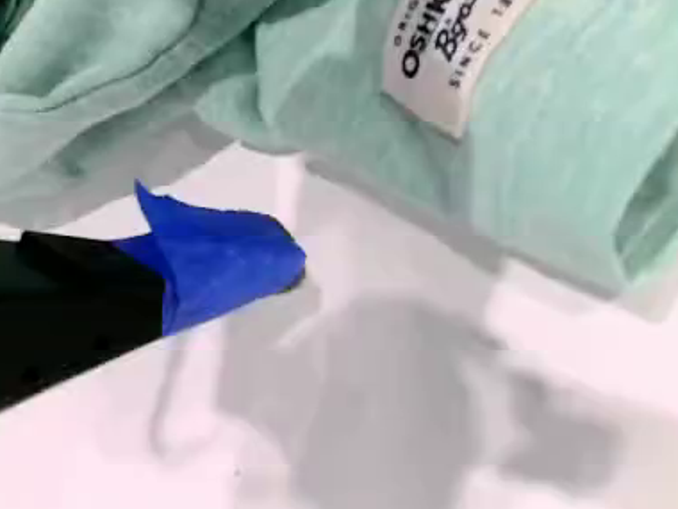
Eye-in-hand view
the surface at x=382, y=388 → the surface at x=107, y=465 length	3 in
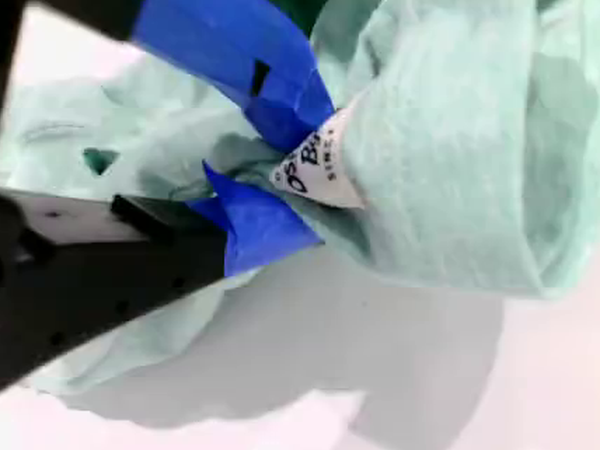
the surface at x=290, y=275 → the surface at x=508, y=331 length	3 in
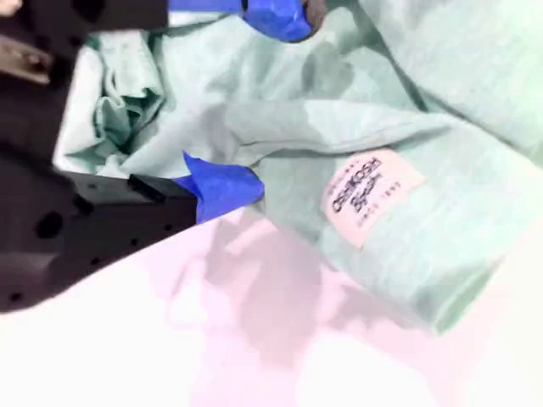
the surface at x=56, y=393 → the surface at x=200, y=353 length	5 in
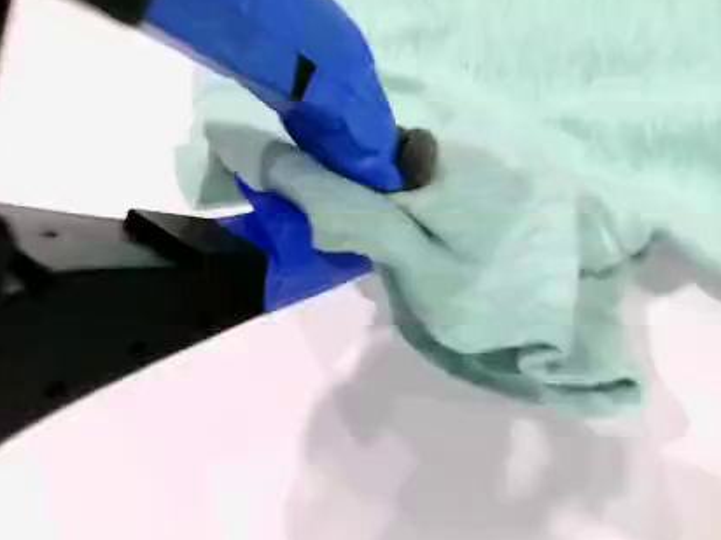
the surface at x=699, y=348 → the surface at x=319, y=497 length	4 in
